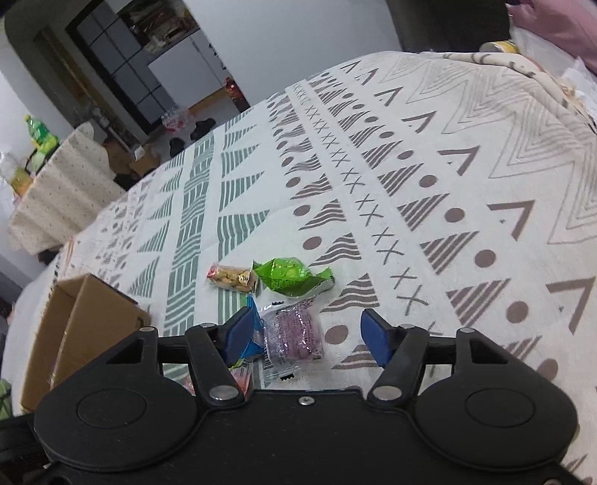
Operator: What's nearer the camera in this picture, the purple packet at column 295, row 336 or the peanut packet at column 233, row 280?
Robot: the purple packet
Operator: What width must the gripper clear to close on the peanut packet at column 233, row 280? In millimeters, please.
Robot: 21 millimetres
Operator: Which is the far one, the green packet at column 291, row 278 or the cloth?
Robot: the cloth
